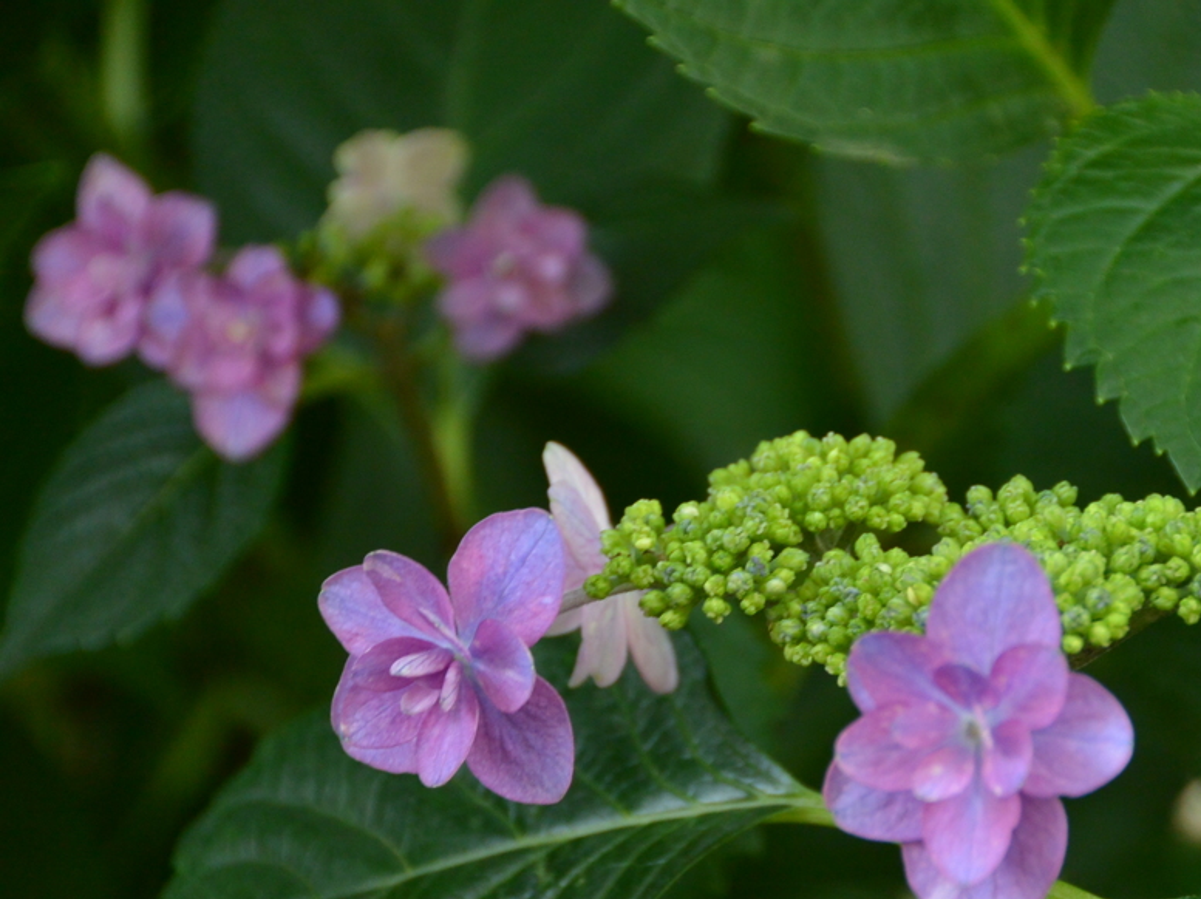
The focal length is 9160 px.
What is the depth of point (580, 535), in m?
1.35
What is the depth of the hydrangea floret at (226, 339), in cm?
147.0
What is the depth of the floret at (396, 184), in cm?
153.0
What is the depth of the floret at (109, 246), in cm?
148.0
